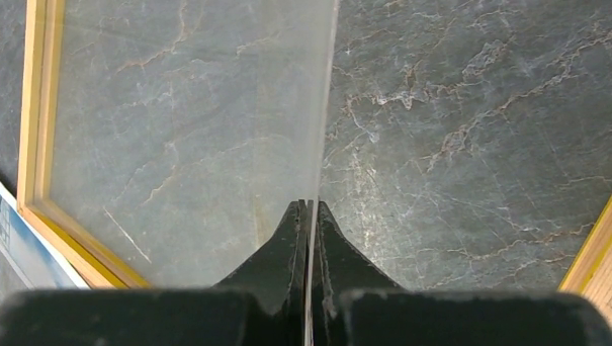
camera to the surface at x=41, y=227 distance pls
0.399 meters
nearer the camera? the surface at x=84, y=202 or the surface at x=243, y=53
The surface at x=243, y=53
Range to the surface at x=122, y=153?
0.346 meters
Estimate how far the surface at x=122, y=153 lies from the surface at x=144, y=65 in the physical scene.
0.075 meters
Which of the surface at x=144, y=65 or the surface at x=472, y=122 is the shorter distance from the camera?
The surface at x=472, y=122
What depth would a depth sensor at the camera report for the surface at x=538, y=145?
0.183 meters
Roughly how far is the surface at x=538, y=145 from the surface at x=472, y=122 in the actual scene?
0.029 meters
